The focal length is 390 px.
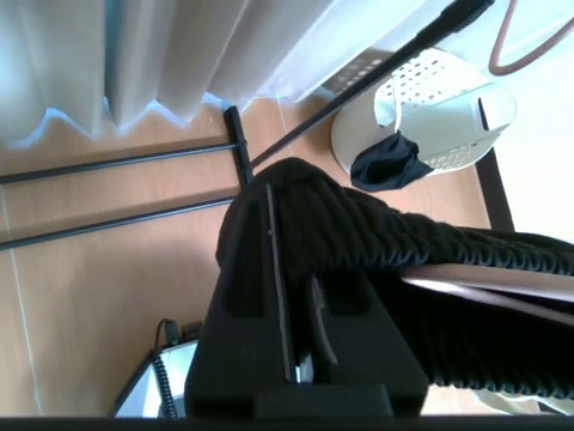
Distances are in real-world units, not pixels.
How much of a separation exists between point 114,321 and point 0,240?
351 millimetres

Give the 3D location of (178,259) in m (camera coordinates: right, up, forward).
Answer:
(-0.314, -0.126, 1.106)

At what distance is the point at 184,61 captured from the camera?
887 millimetres

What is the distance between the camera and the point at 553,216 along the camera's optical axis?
4.955ft

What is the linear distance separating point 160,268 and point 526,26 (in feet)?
4.091

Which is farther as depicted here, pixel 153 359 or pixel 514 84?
pixel 514 84

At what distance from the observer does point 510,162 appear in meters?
1.608

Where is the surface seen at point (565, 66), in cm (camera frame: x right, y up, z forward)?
(91.2, 49.2, 137.0)

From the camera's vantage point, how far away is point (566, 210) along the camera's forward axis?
147.1cm

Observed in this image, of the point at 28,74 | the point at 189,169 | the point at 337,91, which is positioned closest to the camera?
the point at 28,74

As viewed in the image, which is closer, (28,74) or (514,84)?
(28,74)

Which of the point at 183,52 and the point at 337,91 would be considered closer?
the point at 183,52

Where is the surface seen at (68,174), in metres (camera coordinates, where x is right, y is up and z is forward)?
(-0.593, 0.112, 1.011)

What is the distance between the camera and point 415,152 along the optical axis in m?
1.109

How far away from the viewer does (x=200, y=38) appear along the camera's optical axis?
79.5 centimetres

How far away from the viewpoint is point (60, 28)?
2.153 feet

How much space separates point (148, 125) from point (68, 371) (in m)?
0.707

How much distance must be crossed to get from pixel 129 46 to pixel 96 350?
2.447 ft

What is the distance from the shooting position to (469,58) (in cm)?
132.2

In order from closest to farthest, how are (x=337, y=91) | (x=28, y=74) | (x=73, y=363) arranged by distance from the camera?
(x=28, y=74)
(x=73, y=363)
(x=337, y=91)

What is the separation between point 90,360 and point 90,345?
0.039 m

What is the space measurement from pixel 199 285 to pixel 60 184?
46.9 centimetres

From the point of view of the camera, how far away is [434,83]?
1363 mm
